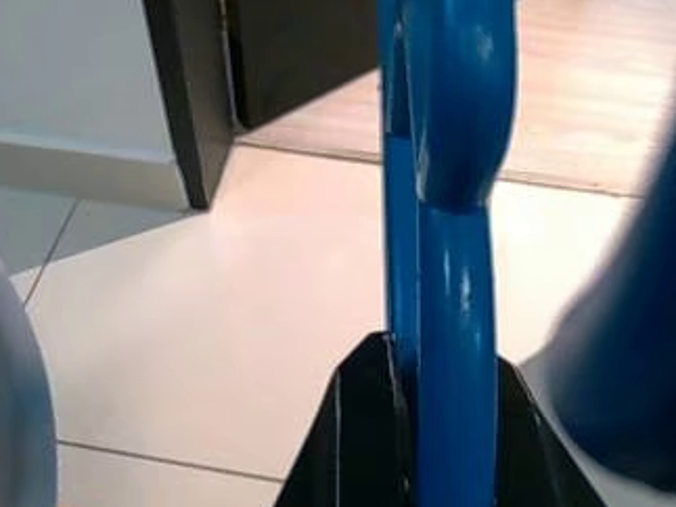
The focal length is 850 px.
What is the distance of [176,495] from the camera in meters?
0.887

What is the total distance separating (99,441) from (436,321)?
91.0cm

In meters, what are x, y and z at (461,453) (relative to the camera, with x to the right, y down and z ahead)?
(0.010, 0.016, 0.068)

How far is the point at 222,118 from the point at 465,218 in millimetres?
1138

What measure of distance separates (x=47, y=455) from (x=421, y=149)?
45.8 centimetres

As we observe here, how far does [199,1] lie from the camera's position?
1.012m

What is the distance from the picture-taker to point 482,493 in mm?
69

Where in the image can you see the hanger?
[436, 61]

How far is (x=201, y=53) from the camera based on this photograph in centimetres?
105.4

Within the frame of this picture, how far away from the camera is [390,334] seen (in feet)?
0.328

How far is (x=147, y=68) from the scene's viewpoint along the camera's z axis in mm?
1000

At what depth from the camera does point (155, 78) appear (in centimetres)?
101.0

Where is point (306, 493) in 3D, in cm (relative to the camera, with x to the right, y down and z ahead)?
(-0.3, 2.2, 7.8)

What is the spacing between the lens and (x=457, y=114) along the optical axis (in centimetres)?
6.3
